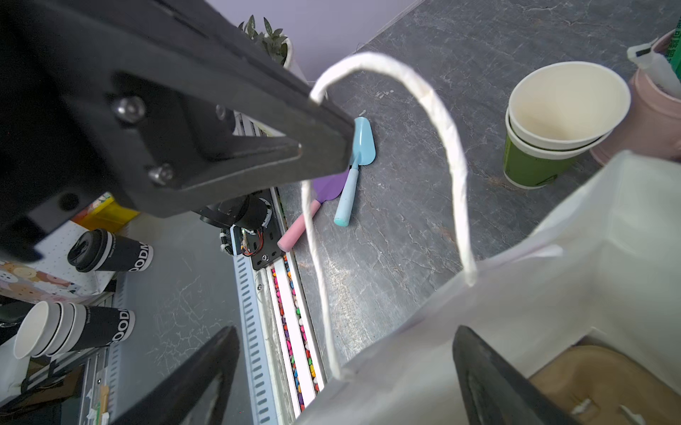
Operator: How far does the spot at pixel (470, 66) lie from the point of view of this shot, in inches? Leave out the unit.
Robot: 16.8
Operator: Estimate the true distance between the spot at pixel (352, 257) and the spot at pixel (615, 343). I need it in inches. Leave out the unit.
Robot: 12.1
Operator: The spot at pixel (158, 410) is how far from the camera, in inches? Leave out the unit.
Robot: 2.4
